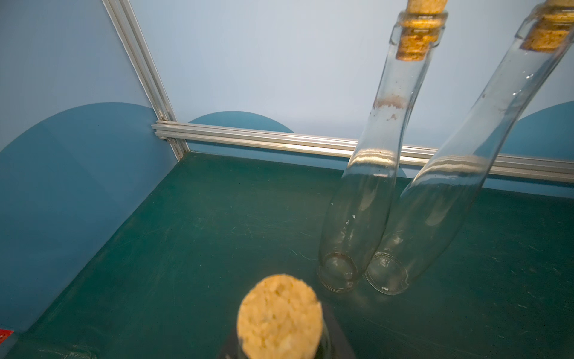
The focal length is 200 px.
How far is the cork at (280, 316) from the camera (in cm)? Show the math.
True size ≈ 3.1 cm
Opposite edges: (237, 316), (323, 316)
Size in pixels = 323 - 237 = 86 px
Depth = focal length * true size / size in pixels = 200 * 3.1 / 86 = 7.2 cm
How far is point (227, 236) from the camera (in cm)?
40.0
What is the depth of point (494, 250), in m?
0.368
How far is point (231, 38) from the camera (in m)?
0.405
